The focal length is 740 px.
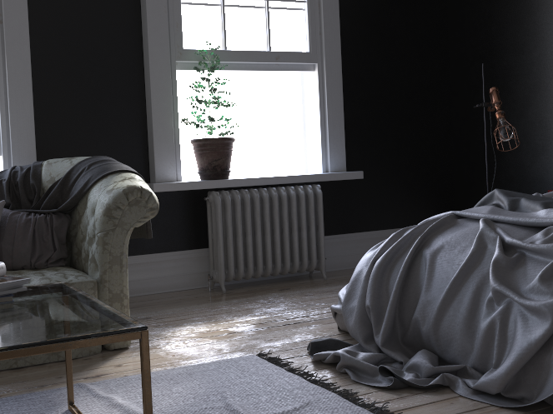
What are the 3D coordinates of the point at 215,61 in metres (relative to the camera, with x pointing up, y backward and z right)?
(1.22, -6.11, -0.51)

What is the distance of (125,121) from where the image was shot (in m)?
5.91

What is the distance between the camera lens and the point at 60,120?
566 cm

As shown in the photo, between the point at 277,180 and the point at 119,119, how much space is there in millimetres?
1410

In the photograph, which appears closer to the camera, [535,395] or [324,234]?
[535,395]

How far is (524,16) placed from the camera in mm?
6656

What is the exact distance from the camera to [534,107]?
21.8ft

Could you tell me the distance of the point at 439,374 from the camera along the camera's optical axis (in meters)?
3.43

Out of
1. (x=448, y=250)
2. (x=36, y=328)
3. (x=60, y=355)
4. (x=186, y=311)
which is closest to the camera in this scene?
(x=36, y=328)

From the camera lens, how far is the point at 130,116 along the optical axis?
5.93 metres

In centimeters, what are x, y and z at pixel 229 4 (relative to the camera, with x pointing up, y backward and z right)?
(172, -623, -40)

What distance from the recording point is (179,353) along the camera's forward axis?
13.5 ft

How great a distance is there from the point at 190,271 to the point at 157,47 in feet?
6.15

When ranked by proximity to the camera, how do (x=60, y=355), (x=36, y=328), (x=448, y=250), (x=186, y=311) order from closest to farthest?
(x=36, y=328)
(x=448, y=250)
(x=60, y=355)
(x=186, y=311)

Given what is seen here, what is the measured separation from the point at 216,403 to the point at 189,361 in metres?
0.76

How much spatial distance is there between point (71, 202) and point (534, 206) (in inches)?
106

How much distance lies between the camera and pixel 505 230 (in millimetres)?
3716

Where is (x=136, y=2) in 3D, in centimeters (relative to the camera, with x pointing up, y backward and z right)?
(166, -592, -114)

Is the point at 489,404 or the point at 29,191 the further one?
the point at 29,191

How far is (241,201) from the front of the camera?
20.1 feet

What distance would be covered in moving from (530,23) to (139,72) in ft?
11.3

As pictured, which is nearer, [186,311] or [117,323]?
[117,323]

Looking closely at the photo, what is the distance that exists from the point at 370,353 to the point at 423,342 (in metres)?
0.27
